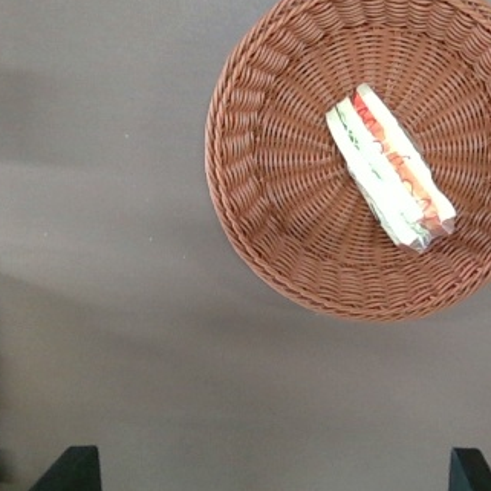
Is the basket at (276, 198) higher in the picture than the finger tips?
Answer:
yes
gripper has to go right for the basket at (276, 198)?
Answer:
no
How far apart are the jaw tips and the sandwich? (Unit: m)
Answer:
0.330
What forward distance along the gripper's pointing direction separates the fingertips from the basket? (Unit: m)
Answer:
0.403
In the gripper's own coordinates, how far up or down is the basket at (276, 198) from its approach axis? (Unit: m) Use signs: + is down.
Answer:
-0.050
